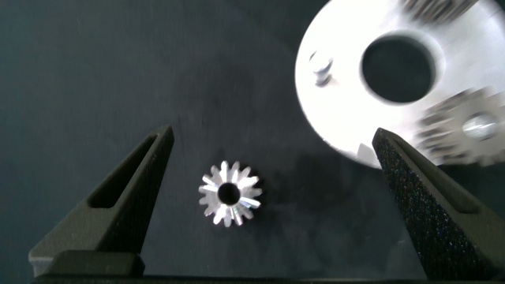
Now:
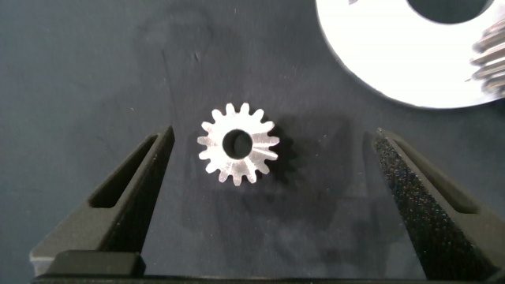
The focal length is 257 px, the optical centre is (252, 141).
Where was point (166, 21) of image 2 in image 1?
[182, 93]
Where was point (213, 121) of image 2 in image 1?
[211, 175]
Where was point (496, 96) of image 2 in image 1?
[440, 162]
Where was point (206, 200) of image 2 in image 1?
[205, 237]
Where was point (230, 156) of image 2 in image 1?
[222, 203]
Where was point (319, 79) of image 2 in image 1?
[298, 142]
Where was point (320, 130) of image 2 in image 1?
[299, 183]
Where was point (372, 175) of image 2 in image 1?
[341, 223]
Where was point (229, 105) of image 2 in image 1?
[224, 162]
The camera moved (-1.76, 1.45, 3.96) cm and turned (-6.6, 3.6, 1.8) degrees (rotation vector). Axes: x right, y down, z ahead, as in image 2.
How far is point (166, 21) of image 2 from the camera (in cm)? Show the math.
Match in image 1: (182, 93)
Lens distortion: small
With the camera's turn undone = (182, 93) rotated by (6.6, -3.6, -1.8) degrees = (160, 63)
Disparity in y = 63 - 21 = 42 px
Pixels from centre = 63 - 141 = -78 px
Depth = (focal length * move down - pixels from centre * move ahead) / disparity = (257 * 1.45 - (-78) * 3.96) / 42 = (372.65 - (-308.88)) / 42 = 681.53 / 42 = 16.2 cm
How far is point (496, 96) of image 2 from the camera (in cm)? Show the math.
Match in image 1: (440, 162)
Lens distortion: small
With the camera's turn undone = (440, 162) rotated by (6.6, -3.6, -1.8) degrees = (416, 127)
Disparity in x = 416 - 496 = -80 px
Pixels from centre = 416 - 252 = 164 px
Depth = (focal length * move right - pixels from centre * move ahead) / disparity = (257 * (-1.76) - 164 * 3.96) / (-80) = (-452.32 - 649.44) / (-80) = -1101.76 / (-80) = 13.8 cm
